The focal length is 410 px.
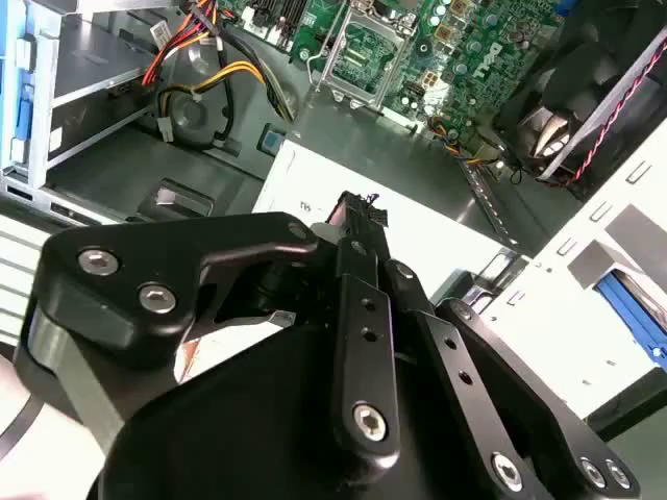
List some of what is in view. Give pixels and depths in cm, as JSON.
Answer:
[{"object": "slotted metal wall", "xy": [585, 224], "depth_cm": 19.5}, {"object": "disk", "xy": [628, 301], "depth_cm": 33.7}]

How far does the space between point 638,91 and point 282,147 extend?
159mm

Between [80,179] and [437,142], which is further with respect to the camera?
[437,142]

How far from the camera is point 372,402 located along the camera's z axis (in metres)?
0.067

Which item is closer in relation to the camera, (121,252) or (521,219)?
(121,252)

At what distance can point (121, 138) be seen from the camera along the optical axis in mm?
311

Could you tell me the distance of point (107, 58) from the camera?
0.270 metres

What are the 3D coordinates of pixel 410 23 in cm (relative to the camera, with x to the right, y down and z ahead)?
(5.5, -15.8, 28.8)

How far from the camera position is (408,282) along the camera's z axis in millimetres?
122

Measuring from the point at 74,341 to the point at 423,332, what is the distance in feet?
0.227

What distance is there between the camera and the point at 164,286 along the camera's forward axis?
0.243 ft

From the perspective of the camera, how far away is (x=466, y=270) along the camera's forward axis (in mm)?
231

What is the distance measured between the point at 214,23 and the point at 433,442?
11.43 inches

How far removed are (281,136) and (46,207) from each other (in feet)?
0.614

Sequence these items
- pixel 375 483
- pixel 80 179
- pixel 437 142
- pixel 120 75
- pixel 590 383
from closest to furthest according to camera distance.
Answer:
1. pixel 375 483
2. pixel 80 179
3. pixel 120 75
4. pixel 437 142
5. pixel 590 383

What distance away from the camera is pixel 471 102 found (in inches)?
12.16

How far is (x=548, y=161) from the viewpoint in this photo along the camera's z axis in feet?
0.714

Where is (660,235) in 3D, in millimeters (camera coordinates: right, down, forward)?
(248, -9, 308)
